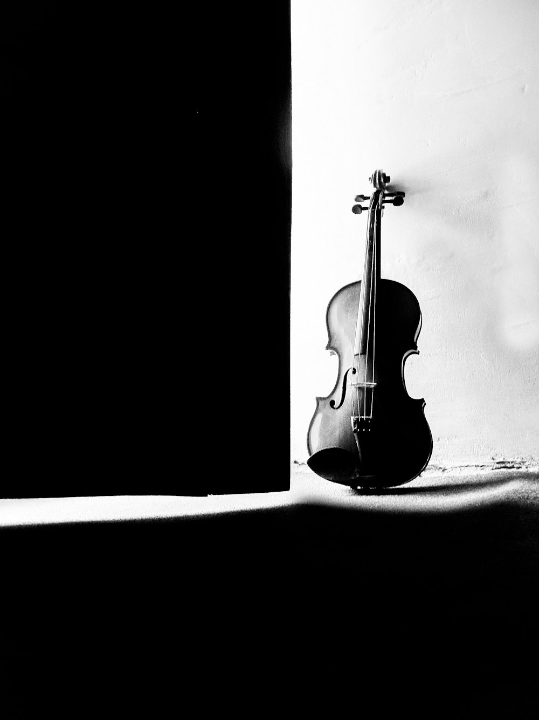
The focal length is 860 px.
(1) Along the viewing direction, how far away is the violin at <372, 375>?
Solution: 158.2 cm
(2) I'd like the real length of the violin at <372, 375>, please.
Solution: 58.5 cm
